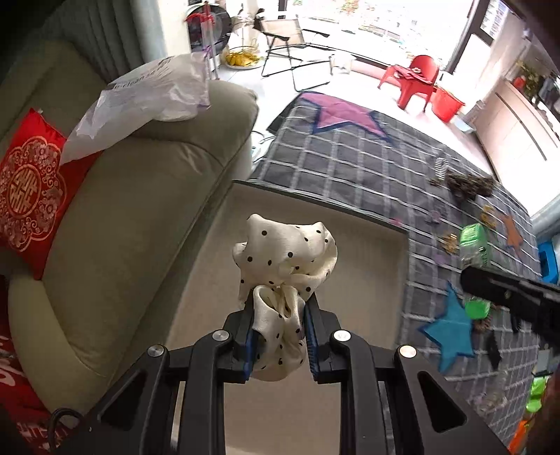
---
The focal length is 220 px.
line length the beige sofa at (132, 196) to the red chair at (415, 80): 196.7 cm
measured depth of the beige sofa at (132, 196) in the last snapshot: 35.5 cm
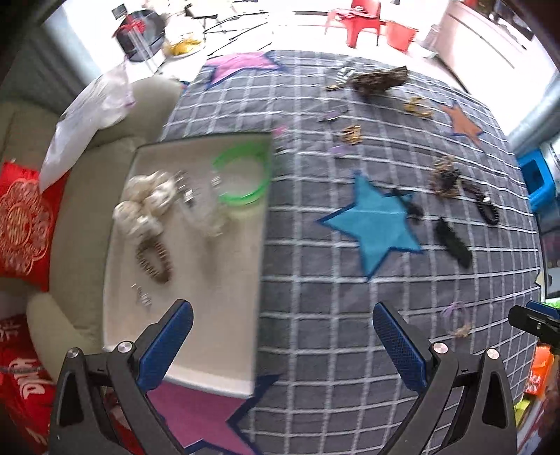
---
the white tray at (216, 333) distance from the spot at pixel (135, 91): 64.6 cm
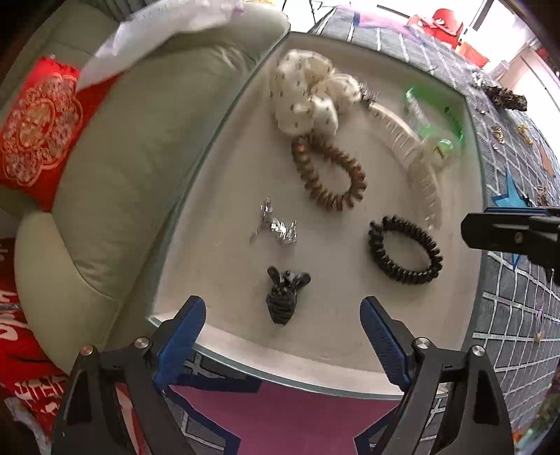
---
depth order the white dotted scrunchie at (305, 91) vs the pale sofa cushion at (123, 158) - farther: the pale sofa cushion
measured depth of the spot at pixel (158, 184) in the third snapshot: 30.4 cm
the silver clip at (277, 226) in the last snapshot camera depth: 14.2 cm
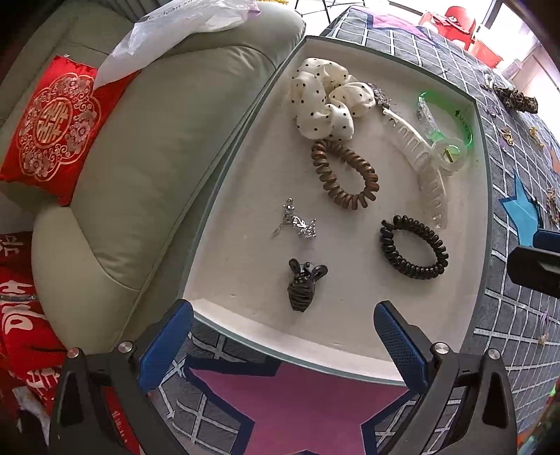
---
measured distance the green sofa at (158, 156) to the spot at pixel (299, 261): 31.1 cm
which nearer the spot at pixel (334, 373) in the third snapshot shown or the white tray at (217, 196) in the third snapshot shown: the spot at pixel (334, 373) in the third snapshot shown
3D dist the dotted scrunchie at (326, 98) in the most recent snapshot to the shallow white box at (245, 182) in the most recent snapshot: 9.6 cm
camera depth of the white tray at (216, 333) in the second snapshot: 21.5 cm
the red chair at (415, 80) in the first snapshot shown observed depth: 112.4 cm
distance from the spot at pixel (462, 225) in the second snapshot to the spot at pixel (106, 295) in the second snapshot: 49.9 cm
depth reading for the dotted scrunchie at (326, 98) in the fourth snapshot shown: 14.5 cm
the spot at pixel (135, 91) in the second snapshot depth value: 39.3 cm
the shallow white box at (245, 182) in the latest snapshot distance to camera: 16.5 cm
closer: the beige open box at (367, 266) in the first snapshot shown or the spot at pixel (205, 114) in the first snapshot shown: the beige open box at (367, 266) in the first snapshot shown
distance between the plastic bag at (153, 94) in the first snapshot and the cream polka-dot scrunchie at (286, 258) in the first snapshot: 50.1 cm
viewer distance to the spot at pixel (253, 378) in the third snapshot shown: 13.1 cm
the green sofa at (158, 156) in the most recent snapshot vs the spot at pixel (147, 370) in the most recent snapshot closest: the spot at pixel (147, 370) in the most recent snapshot
